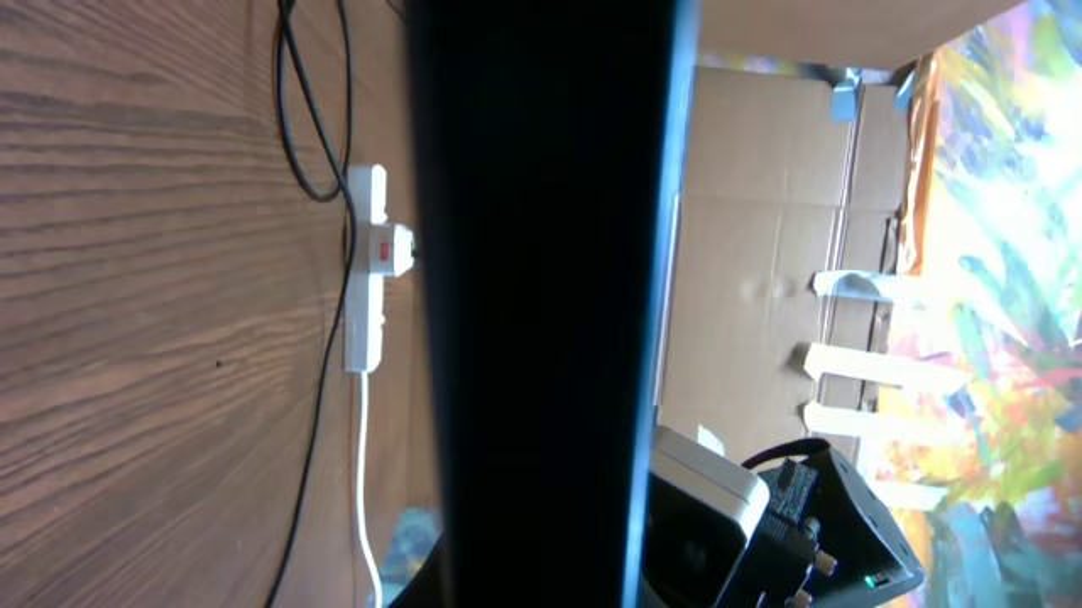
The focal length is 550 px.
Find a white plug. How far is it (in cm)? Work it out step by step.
Pixel: (381, 252)
Edge pixels: (376, 367), (381, 166)
Apparent span = √((381 - 376)² + (367 - 166)²) = 201 px
Actual span ≈ 20.3 cm
Depth = focal length · actual span / apparent span = 550 · 20.3 / 201 = 55.5 cm
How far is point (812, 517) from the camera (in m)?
0.224
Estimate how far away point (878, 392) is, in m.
1.039
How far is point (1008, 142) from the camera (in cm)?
97.6
